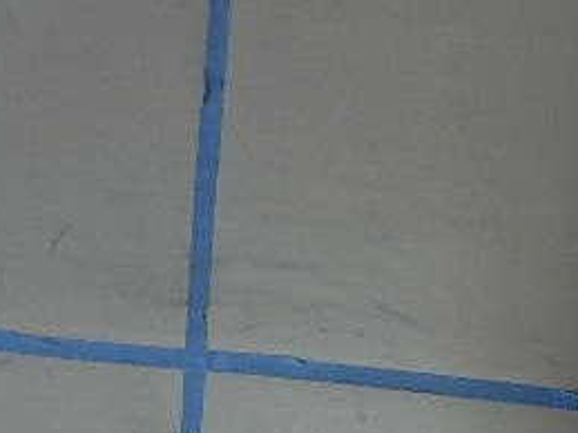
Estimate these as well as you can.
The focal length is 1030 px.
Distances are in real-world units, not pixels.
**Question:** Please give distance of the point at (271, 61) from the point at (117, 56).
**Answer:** Looks like 2.9 in.

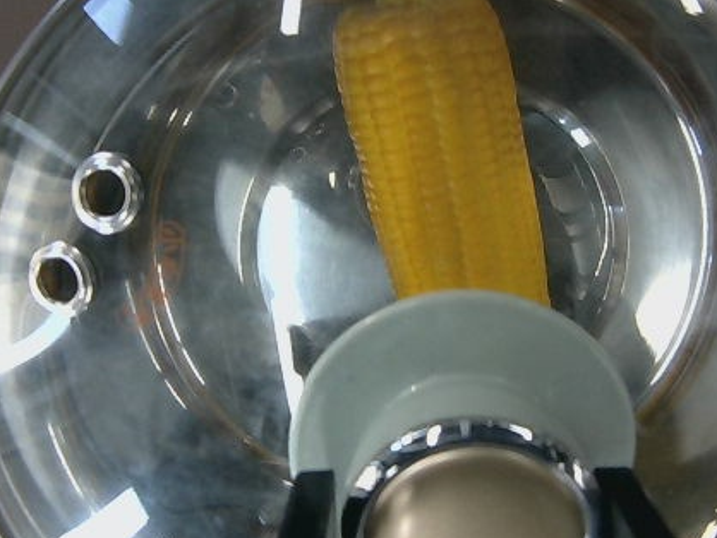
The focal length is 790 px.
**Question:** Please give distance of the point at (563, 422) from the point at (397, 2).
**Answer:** Looks like 4.5 in.

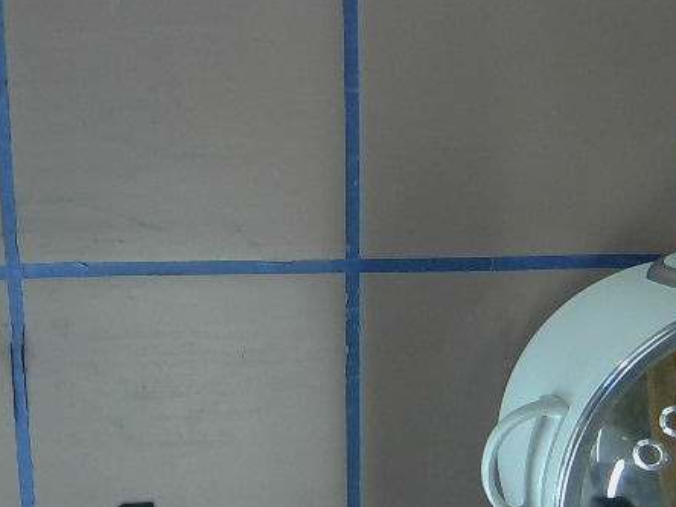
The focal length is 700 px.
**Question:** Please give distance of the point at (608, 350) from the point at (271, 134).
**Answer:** Looks like 10.1 in.

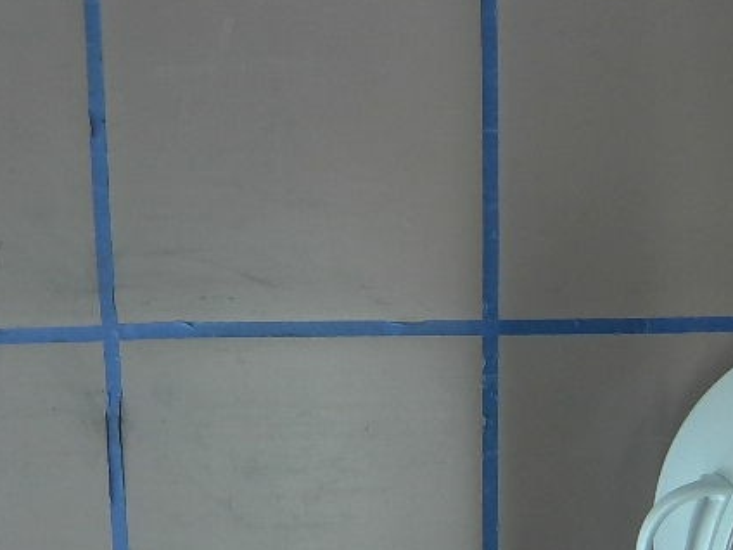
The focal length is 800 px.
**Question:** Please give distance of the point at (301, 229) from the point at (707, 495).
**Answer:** Looks like 11.0 in.

